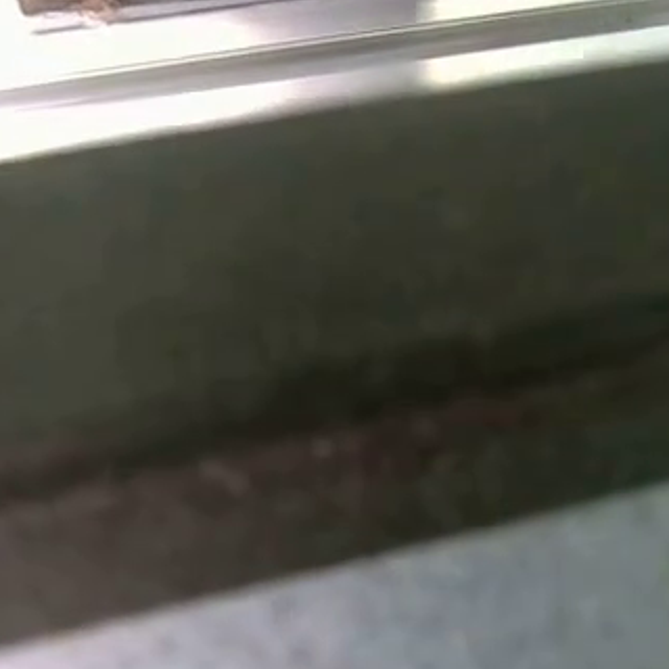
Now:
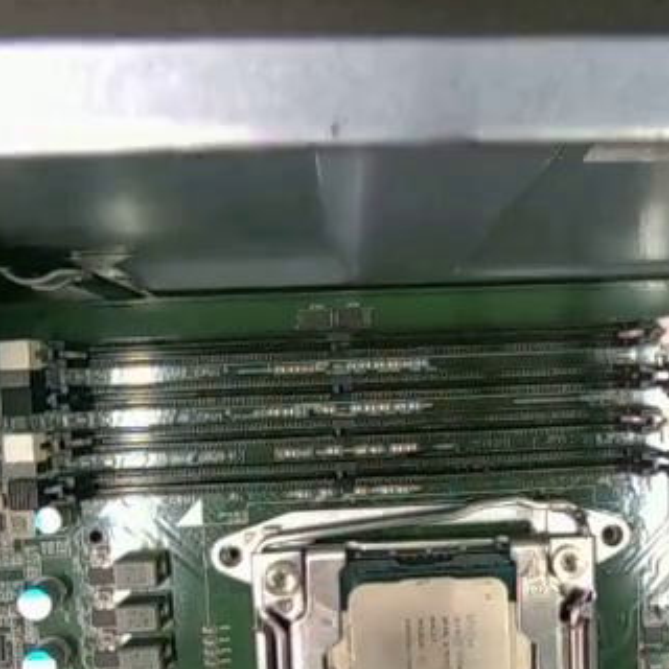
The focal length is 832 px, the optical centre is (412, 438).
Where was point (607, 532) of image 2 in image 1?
out of view
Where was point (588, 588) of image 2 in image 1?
out of view
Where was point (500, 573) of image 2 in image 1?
out of view
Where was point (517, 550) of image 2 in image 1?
out of view
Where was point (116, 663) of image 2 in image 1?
out of view
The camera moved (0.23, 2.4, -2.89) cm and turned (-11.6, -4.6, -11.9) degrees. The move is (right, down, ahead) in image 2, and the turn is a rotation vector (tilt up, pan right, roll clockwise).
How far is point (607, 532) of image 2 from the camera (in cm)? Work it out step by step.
In image 1: out of view, so can't triangulate
Estimated depth ≈ 21.0 cm
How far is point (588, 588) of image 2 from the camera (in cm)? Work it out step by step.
In image 1: out of view, so can't triangulate
Estimated depth ≈ 20.5 cm
